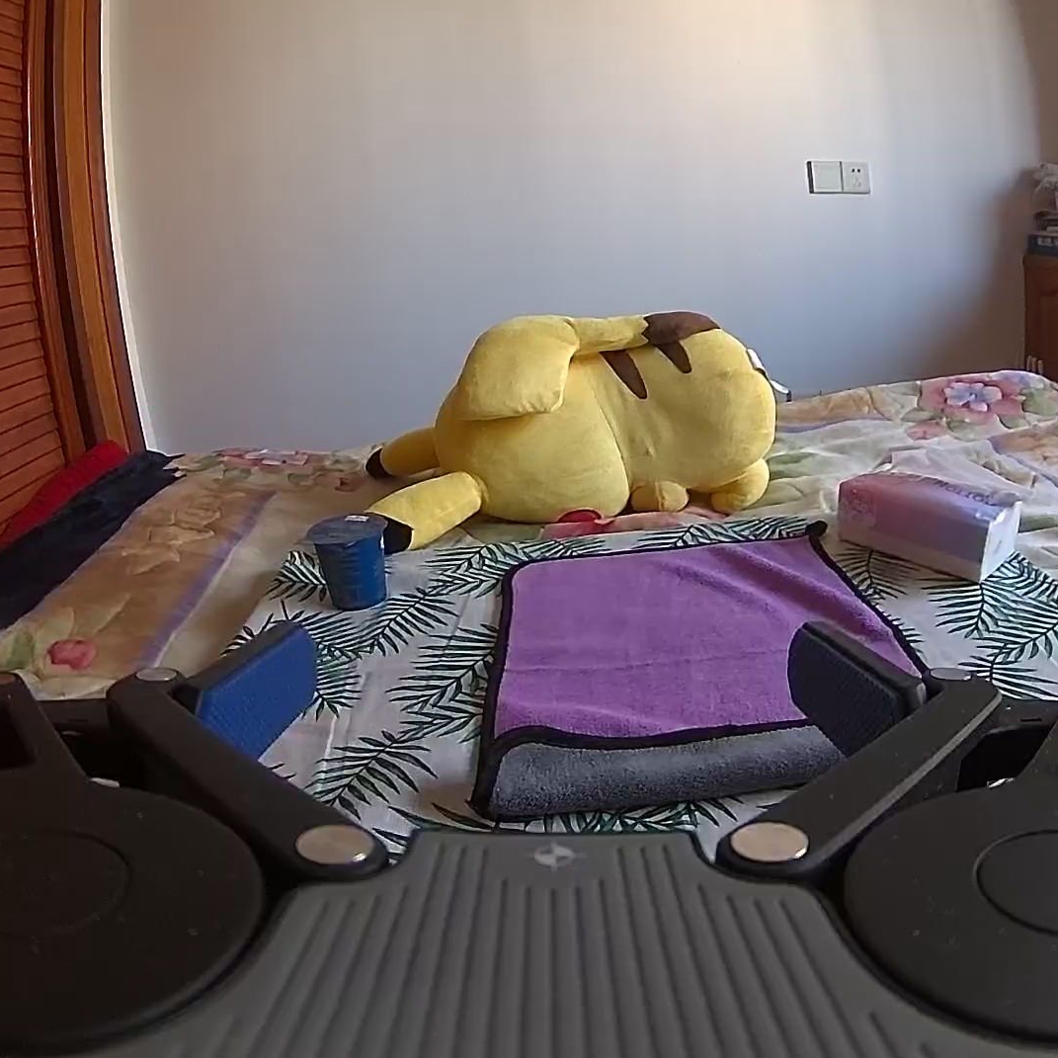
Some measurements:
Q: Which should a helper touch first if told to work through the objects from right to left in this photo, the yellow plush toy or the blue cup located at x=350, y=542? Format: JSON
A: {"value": "the yellow plush toy"}
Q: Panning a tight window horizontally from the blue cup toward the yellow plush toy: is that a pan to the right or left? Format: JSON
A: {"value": "right"}
